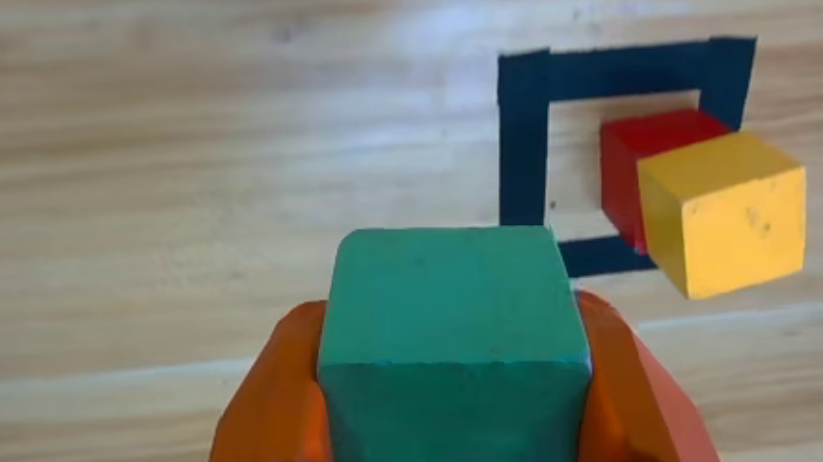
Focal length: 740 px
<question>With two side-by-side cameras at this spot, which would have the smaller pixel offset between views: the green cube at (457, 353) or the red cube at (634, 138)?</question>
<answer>The red cube.</answer>
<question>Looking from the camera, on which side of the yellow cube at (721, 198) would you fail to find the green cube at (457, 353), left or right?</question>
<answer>Right.</answer>
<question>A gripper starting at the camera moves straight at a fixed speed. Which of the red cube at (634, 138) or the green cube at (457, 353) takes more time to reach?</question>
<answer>The red cube.</answer>
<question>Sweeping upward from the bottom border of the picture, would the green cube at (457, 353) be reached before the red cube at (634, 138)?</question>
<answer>Yes.</answer>
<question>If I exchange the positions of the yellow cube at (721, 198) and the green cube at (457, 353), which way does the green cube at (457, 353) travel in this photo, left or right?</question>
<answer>Right.</answer>
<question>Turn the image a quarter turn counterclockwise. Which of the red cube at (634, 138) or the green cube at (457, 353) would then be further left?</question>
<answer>The red cube.</answer>
